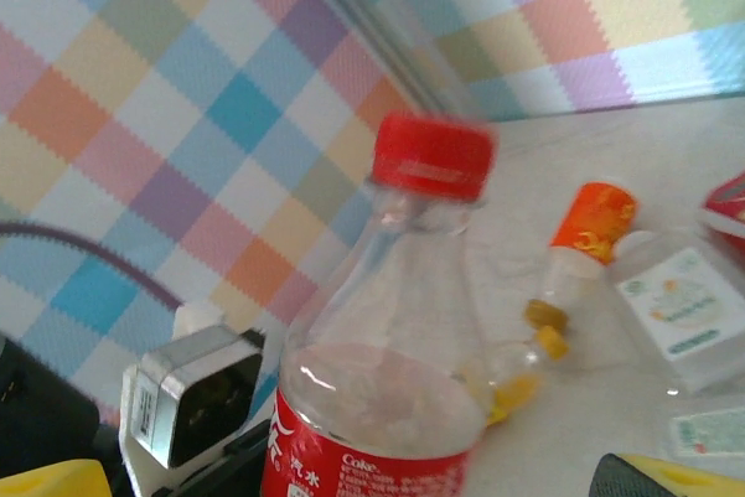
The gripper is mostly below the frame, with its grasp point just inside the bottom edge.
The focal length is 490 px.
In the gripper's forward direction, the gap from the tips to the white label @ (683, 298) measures 25.3 cm.
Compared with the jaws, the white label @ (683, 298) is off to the right.
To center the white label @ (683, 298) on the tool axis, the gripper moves 24.8 cm right and 8.4 cm down.
